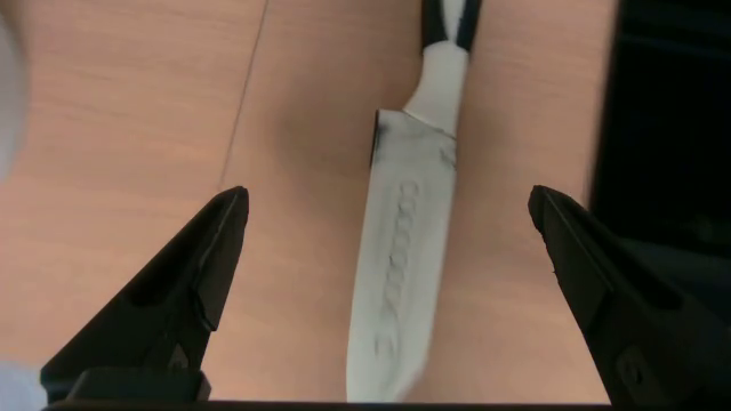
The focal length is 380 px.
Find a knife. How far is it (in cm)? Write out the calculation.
Position in the image: (415, 143)
Opposite edges: (368, 194), (450, 206)
Apparent size = sqrt((450 - 368)^2 + (206 - 194)^2) = 83 px
Physical size ≈ 4.7 cm
Depth = focal length * physical size / apparent size = 380 * 4.7 / 83 = 21.5 cm
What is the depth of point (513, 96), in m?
0.235
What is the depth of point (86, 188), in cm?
22.6
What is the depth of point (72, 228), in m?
0.223
